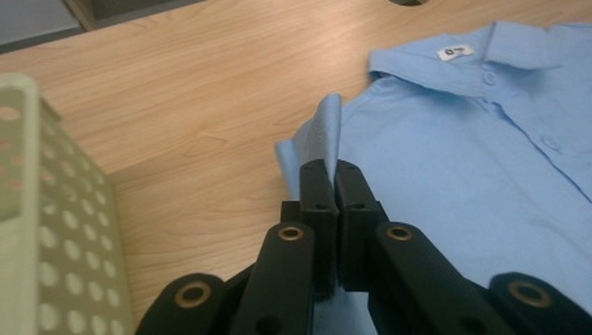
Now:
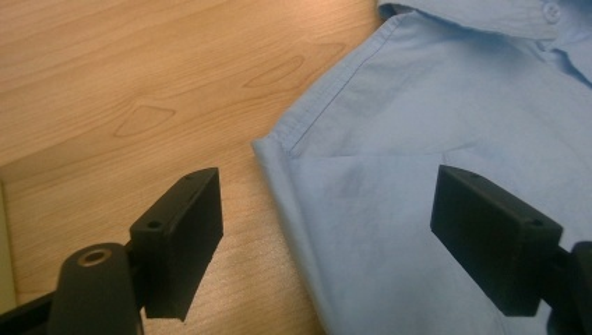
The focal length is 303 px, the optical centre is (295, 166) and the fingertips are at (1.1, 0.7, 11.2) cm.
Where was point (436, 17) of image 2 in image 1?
[407, 80]
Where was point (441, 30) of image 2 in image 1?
[413, 88]
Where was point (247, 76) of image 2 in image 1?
[276, 117]
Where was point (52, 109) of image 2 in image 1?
[142, 137]
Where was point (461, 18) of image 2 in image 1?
[424, 82]
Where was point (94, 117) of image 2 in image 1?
[171, 143]
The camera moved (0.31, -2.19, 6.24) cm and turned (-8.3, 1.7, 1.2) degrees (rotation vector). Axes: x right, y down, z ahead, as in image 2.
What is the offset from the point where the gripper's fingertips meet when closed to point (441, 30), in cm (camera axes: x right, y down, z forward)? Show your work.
In image 1: (413, 88)
Lens distortion: small
Corrected for the turn = (413, 88) rotated by (8.3, -1.7, -1.2) degrees = (406, 38)
Disparity in x = 406 − 441 = -35 px
Pixels from centre = 406 − 295 = 111 px
Depth = (focal length × move right − pixels from centre × move ahead) ÷ disparity = (303 × 0.31 − 111 × 6.24) ÷ (-35) = (93.93 − 692.64) ÷ (-35) = -598.71 ÷ (-35) = 17.1 cm
Right of the camera ≈ 8.4 cm
Down from the camera ≈ -7.8 cm
Offset = (right, down, depth) − fingertips = (8.4, -7.8, 17.1) − (1.1, 0.7, 11.2) = (7.3, -8.5, 5.9) cm
Is that point where the fingertips would close? no
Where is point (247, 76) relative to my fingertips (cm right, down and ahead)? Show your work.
In image 1: (276, 117)
Lens distortion: small
Corrected for the turn = (276, 117) rotated by (8.3, -1.7, -1.2) degrees = (265, 71)
Disparity in x = 265 − 247 = 18 px
Pixels from centre = 265 − 295 = -30 px
Depth = (focal length × move right − pixels from centre × move ahead) ÷ disparity = (303 × 0.31 − (-30) × 6.24) ÷ 18 = (93.93 − (-187.2)) ÷ 18 = 281.13 ÷ 18 = 15.6 cm
Right of the camera = (x − centre x) × depth ÷ focal length = (247 − 295) × 15.6 ÷ 303 = -2.5 cm
Down from the camera = (y − centre y) × depth ÷ focal length = (76 − 166) × 15.6 ÷ 303 = -4.6 cm
Offset = (right, down, depth) − fingertips = (-2.5, -4.6, 15.6) − (1.1, 0.7, 11.2) = (-3.6, -5.3, 4.4) cm
Is that point where the fingertips would close? no
